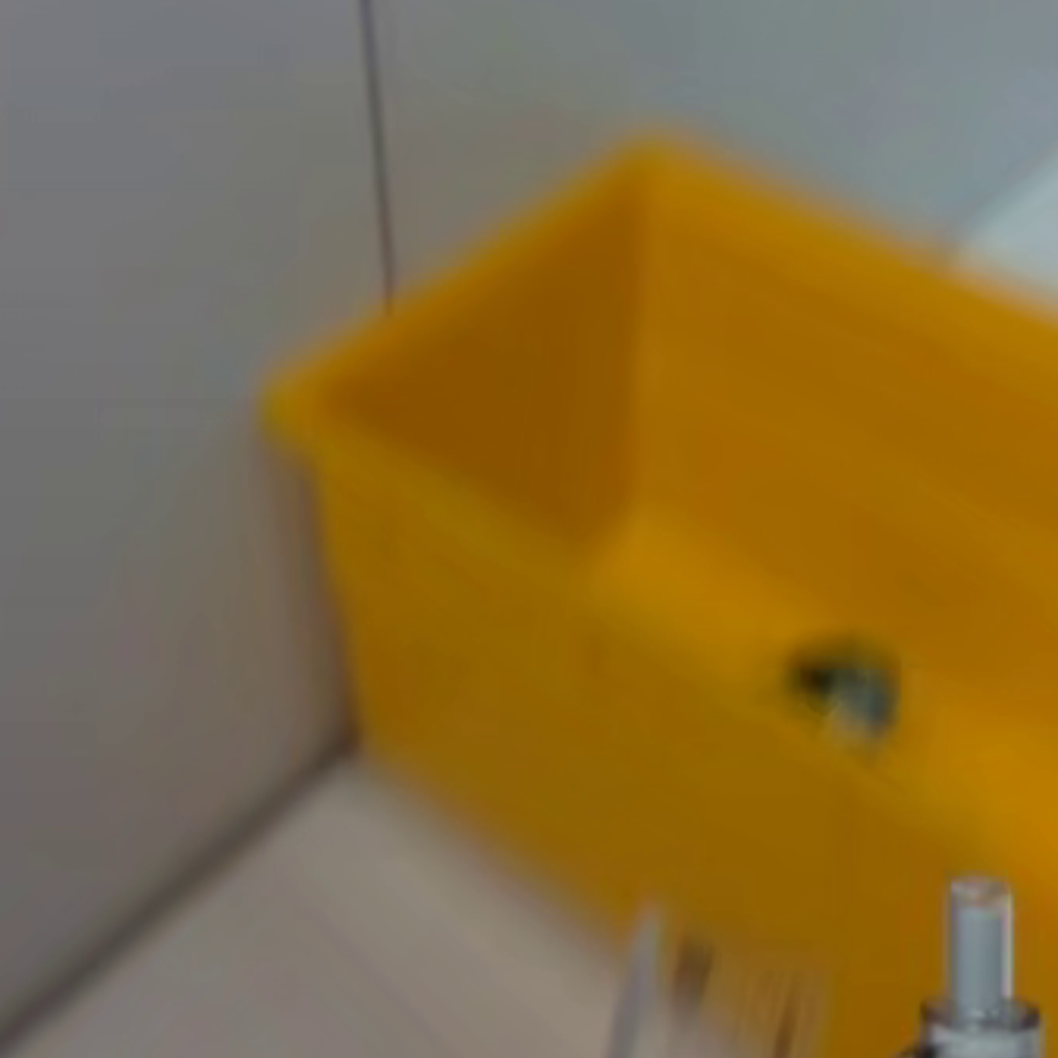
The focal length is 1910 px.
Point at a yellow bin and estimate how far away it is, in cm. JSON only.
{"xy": [698, 434], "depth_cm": 53.0}
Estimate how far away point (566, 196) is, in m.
0.486
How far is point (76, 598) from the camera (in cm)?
41.1
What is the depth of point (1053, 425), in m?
0.447
